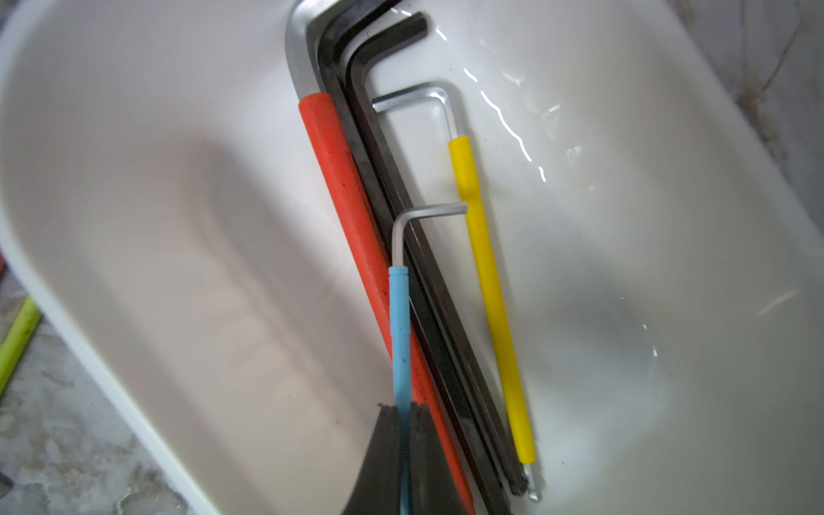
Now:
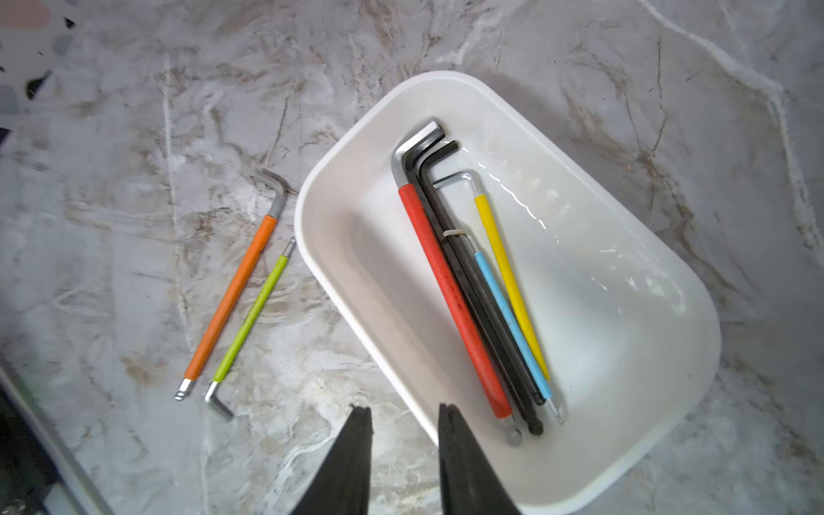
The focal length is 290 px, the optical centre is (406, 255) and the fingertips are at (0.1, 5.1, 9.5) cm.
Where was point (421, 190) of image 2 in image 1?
[347, 112]
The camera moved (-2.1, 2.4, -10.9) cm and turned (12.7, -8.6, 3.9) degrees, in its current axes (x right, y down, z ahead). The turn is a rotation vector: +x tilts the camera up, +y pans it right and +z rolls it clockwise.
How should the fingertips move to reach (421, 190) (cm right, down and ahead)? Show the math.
In image 1: (347, 112)
Lens distortion: small
With the camera's turn undone = (347, 112) rotated by (-12.7, 8.6, -3.9) degrees = (388, 190)
Shift in x = 388 − 421 = -33 px
Pixels from centre = 388 − 406 = -18 px
Depth = (focal length × move right − pixels from centre × move ahead) / shift = (290 × (-2.1) − (-18) × (-10.9)) / (-33) = (-609 − 196.2) / (-33) = -805.2 / (-33) = 24.4 cm
Right of the camera ≈ 1.3 cm
Down from the camera ≈ -5.1 cm
From the fingertips = (right, down, depth) − fingertips = (1.3, -5.1, 24.4) − (0.1, 5.1, 9.5) = (1.2, -10.2, 14.9) cm
Between the fingers? no
